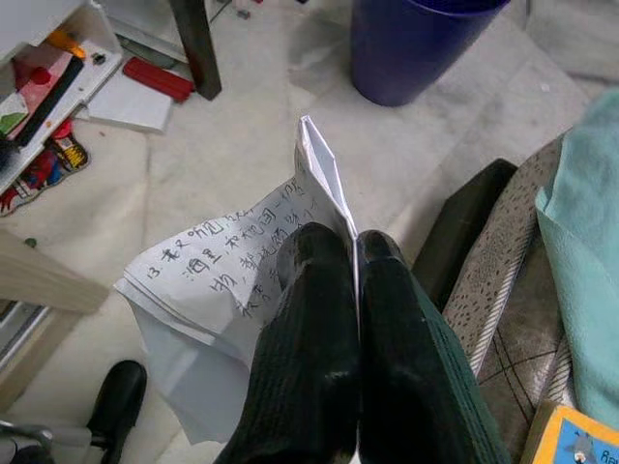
[INFO] point <111, 432> z-depth: 23.7 inches
[INFO] point <484, 92> vs point <591, 201> depth delta: 22.1 inches
[INFO] depth at point <117, 387>: 24.8 inches
[INFO] point <121, 171> distance to camera: 30.3 inches
[INFO] point <559, 181> z distance from camera: 16.1 inches
[INFO] est. distance point <591, 201> to point <111, 432>: 27.6 inches
[INFO] point <559, 181> distance from point <87, 213>: 29.7 inches
